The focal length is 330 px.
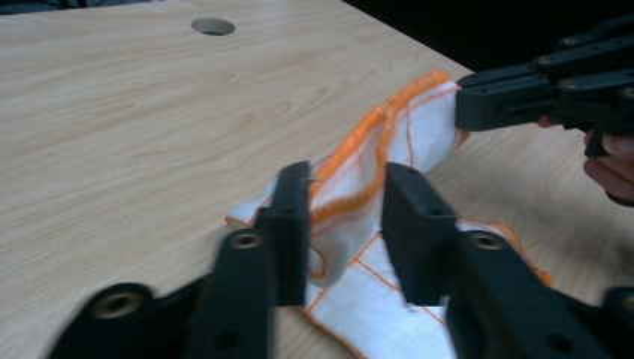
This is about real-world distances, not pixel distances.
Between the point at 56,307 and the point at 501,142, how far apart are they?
1.212 feet

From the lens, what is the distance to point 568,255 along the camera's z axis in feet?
0.782

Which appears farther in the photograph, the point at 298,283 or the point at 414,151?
the point at 414,151

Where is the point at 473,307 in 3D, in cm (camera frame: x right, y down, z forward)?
(3.0, 2.4, 6.1)

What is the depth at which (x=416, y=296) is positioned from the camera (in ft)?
0.259

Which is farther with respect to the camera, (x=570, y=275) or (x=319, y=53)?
(x=319, y=53)

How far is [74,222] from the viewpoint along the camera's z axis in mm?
185

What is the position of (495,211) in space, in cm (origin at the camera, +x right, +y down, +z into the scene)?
(14.1, 2.5, 25.5)

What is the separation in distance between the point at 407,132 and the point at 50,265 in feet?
0.636

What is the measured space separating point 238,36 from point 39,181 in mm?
261

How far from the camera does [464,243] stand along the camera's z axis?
2.69 inches

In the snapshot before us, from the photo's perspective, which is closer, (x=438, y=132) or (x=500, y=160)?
(x=438, y=132)

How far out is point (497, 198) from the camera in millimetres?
267

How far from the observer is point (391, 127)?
13.9cm

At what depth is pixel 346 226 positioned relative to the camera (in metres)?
0.114

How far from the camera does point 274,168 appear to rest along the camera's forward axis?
244mm

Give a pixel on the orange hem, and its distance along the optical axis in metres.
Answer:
(352,198), 0.115 metres

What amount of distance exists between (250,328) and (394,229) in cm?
5.1
